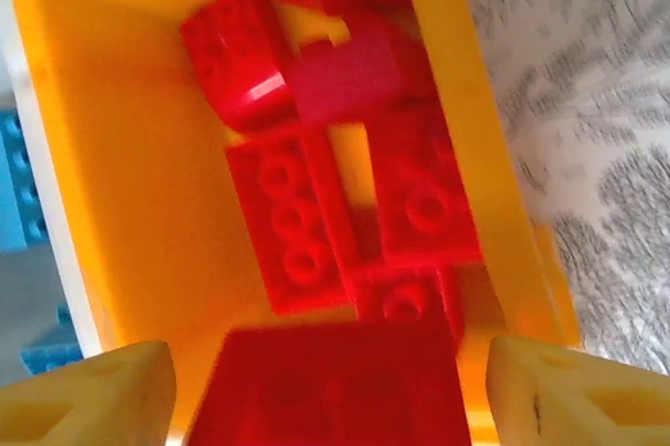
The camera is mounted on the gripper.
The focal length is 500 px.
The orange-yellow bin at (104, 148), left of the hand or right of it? Left.
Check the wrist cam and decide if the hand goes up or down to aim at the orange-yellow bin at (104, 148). Up.
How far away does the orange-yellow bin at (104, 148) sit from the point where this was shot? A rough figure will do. Approx. 148 mm.
